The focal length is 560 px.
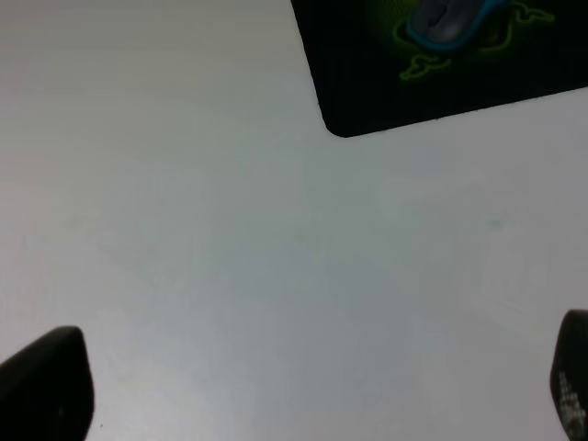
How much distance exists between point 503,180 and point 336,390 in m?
0.20

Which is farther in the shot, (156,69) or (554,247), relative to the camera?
(156,69)

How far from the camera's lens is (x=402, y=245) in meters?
0.39

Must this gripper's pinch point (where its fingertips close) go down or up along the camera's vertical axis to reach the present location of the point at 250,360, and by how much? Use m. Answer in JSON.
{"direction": "down", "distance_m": 0.058}

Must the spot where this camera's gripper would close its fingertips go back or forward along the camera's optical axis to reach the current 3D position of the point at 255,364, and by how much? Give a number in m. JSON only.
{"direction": "forward", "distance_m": 0.236}

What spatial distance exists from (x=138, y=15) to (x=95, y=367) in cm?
51.7

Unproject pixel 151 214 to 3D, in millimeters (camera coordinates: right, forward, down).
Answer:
(-113, 427, -7)

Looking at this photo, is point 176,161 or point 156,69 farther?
point 156,69

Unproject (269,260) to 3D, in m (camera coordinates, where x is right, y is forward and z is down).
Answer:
(-0.021, 0.397, 0.026)

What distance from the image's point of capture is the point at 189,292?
15.36 inches

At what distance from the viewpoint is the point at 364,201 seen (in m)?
0.41

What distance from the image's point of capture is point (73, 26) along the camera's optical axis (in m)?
0.55

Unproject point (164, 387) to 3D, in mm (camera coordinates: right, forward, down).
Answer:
(-86, 358, 104)

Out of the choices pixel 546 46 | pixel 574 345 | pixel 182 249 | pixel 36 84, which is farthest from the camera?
pixel 36 84

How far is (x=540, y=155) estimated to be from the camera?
42.3cm

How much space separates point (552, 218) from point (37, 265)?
372mm

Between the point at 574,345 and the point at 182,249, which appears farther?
the point at 182,249

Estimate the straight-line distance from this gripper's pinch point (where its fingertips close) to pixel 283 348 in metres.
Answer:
0.24

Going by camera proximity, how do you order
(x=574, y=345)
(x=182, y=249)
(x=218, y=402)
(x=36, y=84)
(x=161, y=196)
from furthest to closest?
(x=36, y=84) > (x=161, y=196) > (x=182, y=249) > (x=218, y=402) > (x=574, y=345)

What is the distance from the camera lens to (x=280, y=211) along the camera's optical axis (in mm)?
417

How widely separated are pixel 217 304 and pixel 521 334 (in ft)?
0.96

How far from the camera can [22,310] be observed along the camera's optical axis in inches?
15.51

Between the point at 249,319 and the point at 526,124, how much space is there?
0.861 feet

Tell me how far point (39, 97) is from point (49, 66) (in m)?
0.04

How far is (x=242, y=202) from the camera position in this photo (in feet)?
1.39

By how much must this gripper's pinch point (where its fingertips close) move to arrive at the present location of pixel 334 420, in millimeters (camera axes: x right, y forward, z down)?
(18, 214, 88)

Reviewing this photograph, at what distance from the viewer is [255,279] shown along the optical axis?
390 millimetres
